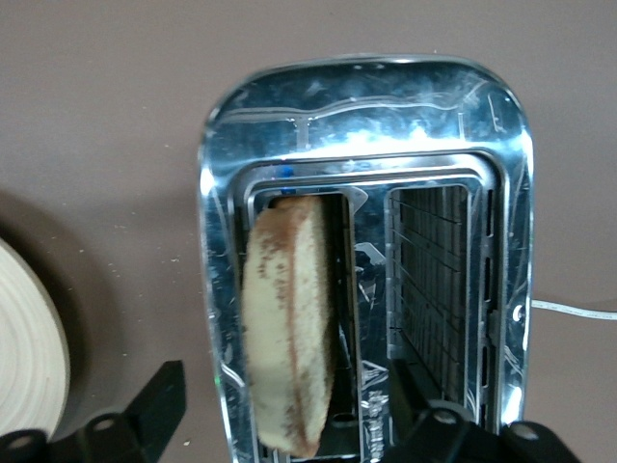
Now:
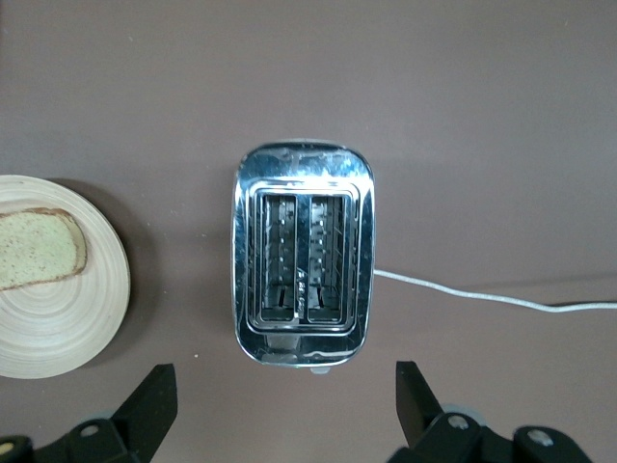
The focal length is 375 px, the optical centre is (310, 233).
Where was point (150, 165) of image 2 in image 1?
[72, 152]
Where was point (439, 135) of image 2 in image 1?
[560, 53]
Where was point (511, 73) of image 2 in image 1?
out of view
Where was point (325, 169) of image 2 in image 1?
[417, 123]
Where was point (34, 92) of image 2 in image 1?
out of view
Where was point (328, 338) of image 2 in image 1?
out of view
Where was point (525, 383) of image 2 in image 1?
out of view
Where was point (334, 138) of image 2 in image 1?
hidden
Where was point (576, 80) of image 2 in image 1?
out of view
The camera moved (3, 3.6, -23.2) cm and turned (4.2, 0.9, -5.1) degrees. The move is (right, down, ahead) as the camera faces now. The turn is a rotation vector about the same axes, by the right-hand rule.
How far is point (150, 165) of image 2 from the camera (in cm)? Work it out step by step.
In image 1: (72, 152)
Lens distortion: small
Corrected for the turn = (72, 152) rotated by (-4.2, -0.9, 5.1) degrees = (74, 159)
Parallax in x = 74 - 150 = -76 px
Pixels from centre = 74 - 310 = -236 px
Depth = (focal length · move right - pixels from centre · move ahead) / parallax = (375 · 3 - (-236) · (-23.2)) / (-76) = (1125 - 5475.2) / (-76) = -4350.2 / (-76) = 57.2 cm
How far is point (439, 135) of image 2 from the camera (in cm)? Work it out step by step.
In image 1: (560, 53)
Lens distortion: small
Corrected for the turn = (560, 53) rotated by (-4.2, -0.9, 5.1) degrees = (558, 109)
Parallax in x = 558 - 439 = 119 px
Pixels from centre = 558 - 310 = 248 px
Depth = (focal length · move right - pixels from centre · move ahead) / parallax = (375 · 3 - 248 · (-23.2)) / 119 = (1125 - (-5753.6)) / 119 = 6878.6 / 119 = 57.8 cm
